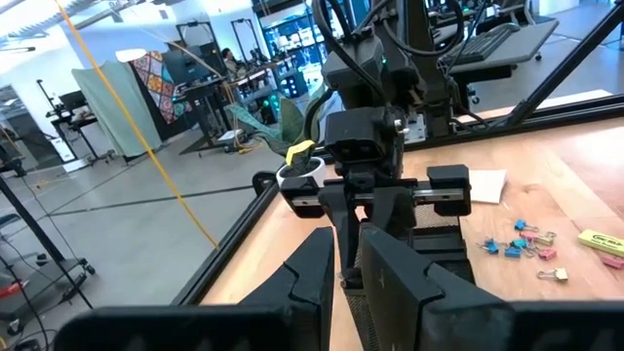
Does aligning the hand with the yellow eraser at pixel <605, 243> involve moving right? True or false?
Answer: true
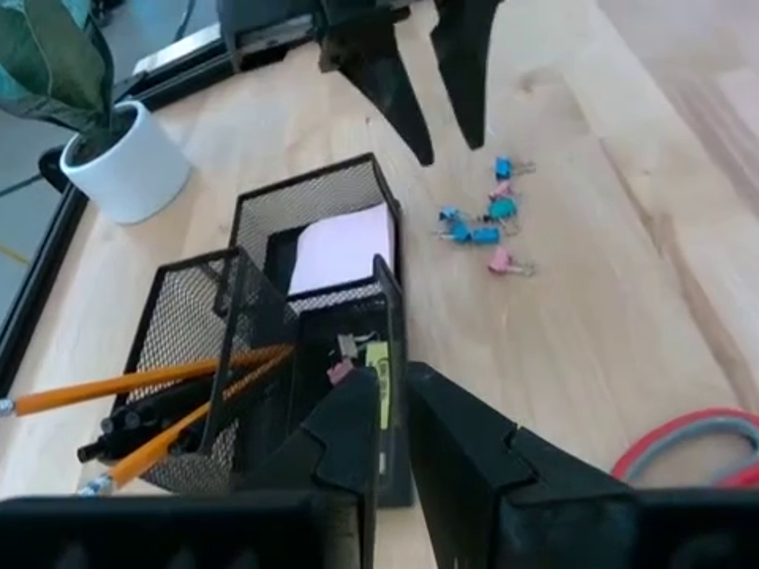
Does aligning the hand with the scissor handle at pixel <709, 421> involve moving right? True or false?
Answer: true
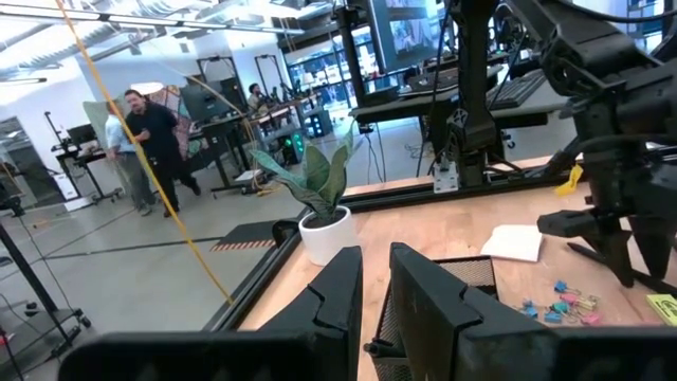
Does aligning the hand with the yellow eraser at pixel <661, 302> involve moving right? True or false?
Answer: true
